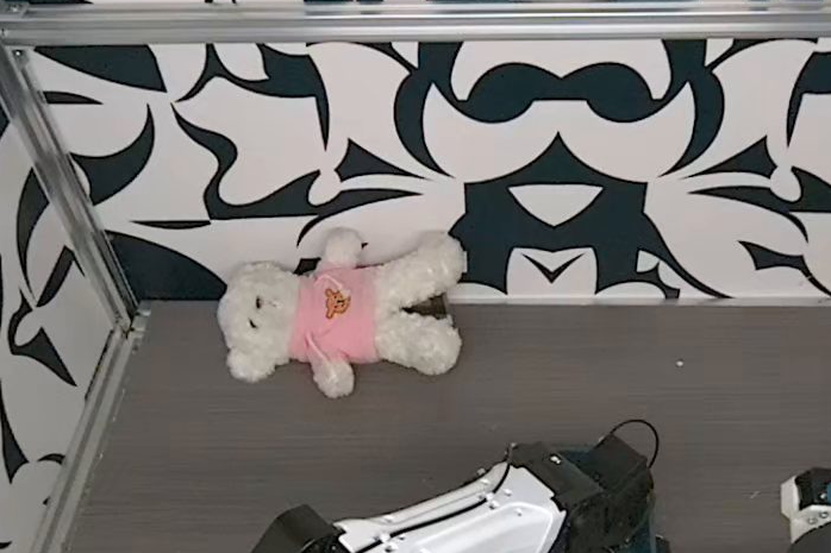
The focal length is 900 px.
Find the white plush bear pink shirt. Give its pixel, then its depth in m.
(335, 316), 1.103 m
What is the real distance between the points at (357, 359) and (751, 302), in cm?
54.9
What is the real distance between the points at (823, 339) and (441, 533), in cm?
84.8
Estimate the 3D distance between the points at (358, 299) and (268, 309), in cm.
10.8
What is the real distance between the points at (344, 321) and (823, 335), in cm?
64.9
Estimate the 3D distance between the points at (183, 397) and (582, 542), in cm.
64.2
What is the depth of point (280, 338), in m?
1.099
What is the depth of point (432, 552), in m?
0.555
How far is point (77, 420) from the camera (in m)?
1.169
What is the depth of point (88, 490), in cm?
104.3
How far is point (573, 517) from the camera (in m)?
0.658
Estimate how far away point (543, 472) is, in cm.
67.5
